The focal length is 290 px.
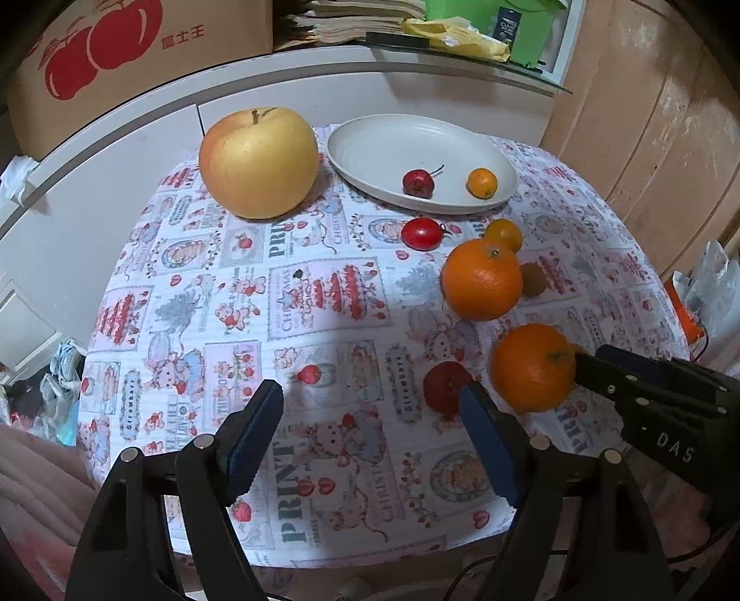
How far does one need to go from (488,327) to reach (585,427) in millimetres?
98

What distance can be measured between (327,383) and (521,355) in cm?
10.2

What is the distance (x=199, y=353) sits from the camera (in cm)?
14.4

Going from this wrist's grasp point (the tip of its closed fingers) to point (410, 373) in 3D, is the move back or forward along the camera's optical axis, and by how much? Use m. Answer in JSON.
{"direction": "forward", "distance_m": 0.022}

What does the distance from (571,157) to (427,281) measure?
95.5 centimetres

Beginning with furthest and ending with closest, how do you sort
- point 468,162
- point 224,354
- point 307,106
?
point 307,106 > point 468,162 > point 224,354

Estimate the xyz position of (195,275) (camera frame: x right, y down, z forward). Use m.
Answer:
(-0.122, -0.024, 0.173)

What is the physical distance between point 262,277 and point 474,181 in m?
0.20

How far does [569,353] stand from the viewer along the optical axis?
123 mm

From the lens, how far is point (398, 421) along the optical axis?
0.14 meters

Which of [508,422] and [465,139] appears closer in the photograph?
[508,422]

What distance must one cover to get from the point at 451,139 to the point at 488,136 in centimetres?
9.9

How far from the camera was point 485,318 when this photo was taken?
15.7 centimetres

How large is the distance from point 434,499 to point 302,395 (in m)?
0.09

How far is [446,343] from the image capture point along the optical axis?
16.4 centimetres

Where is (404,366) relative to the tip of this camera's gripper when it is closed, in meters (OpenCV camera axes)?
(0.020, -0.003, 0.023)

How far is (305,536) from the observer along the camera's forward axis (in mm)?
98

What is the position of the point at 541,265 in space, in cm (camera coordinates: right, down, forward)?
(14.6, -3.6, 20.6)

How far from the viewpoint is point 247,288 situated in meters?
0.17

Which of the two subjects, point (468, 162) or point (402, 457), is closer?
point (402, 457)

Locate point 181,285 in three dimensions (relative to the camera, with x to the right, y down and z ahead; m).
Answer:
(-0.130, -0.016, 0.167)

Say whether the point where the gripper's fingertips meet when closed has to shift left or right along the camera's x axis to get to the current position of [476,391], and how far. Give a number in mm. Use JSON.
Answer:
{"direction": "right", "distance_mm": 42}

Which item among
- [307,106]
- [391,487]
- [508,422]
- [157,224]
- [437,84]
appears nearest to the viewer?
[508,422]

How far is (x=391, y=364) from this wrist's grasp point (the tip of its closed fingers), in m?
0.03

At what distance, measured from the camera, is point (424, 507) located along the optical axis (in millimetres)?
110

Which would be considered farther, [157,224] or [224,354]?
[157,224]

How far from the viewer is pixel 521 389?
0.12 m
